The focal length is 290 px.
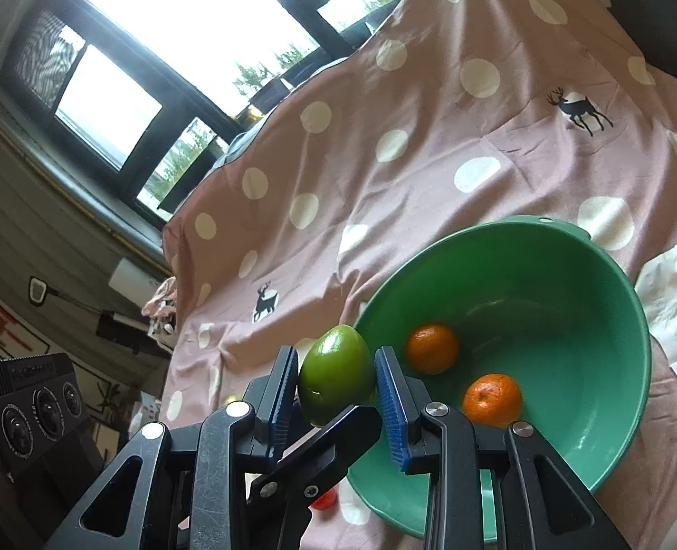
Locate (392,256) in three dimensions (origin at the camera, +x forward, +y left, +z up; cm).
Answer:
(34.4, -6.4, 2.2)

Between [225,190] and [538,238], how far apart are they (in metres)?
0.64

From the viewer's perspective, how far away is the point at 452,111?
398 mm

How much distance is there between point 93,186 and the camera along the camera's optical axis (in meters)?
1.05

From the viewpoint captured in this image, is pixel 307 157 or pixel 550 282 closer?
pixel 550 282

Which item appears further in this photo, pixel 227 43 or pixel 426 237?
pixel 227 43

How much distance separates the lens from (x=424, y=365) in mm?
215

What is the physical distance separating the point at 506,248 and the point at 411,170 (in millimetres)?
275

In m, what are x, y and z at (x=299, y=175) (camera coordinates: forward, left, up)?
(0.557, 0.078, 0.199)

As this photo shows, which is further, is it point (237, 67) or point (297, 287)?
point (237, 67)

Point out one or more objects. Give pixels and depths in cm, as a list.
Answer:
- egg-shaped green fruit (336, 372): 11.0 cm
- green bowl (576, 334): 16.2 cm

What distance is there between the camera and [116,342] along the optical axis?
1185 mm

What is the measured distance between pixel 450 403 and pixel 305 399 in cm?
15.2

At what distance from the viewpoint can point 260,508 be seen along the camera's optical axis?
0.200ft

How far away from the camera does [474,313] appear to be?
0.23m

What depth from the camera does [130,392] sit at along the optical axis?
73.82 inches

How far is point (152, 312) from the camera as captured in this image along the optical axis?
0.80 meters

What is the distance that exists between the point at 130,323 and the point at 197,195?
105.4cm
